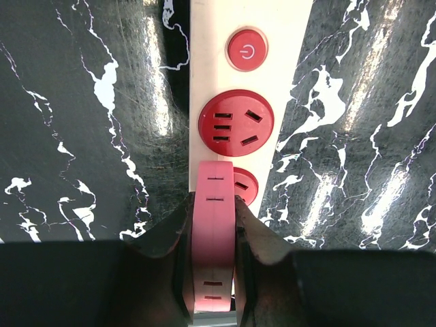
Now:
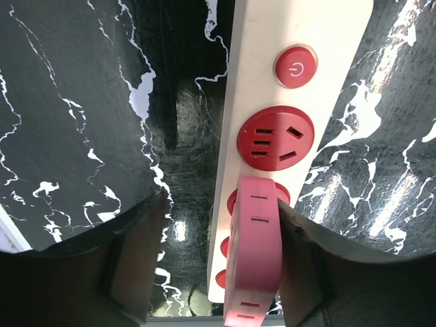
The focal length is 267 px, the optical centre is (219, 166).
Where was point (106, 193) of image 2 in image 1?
[80, 188]
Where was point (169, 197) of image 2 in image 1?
[143, 190]
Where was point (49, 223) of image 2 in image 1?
[24, 221]
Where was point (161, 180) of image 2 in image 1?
[134, 172]
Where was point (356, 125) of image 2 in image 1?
[322, 110]
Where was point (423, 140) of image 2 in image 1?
[388, 125]
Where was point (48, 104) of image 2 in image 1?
[13, 97]
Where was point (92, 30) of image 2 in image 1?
[51, 21]
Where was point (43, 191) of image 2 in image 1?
[16, 187]
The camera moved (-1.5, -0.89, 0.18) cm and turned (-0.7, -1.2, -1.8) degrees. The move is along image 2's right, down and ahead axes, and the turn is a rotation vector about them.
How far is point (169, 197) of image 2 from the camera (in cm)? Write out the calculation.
Same point in image 1: (143, 190)
Lens distortion: small
Corrected for the turn = (143, 190) rotated by (0.7, 1.2, 1.8) degrees = (148, 184)
Disparity in x = 148 − 169 = -21 px
Pixels from centre = 148 − 219 = -71 px
Depth = (focal length × move right − pixels from centre × move ahead) ÷ disparity = (267 × (-1.5) − (-71) × 0.18) ÷ (-21) = (-400.5 − (-12.78)) ÷ (-21) = -387.72 ÷ (-21) = 18.5 cm
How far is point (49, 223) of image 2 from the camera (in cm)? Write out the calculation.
Same point in image 1: (24, 221)
Lens distortion: small
Corrected for the turn = (24, 221) rotated by (0.7, 1.2, 1.8) degrees = (31, 211)
Disparity in x = 31 − 49 = -18 px
Pixels from centre = 31 − 219 = -188 px
Depth = (focal length × move right − pixels from centre × move ahead) ÷ disparity = (267 × (-1.5) − (-188) × 0.18) ÷ (-18) = (-400.5 − (-33.84)) ÷ (-18) = -366.66 ÷ (-18) = 20.4 cm
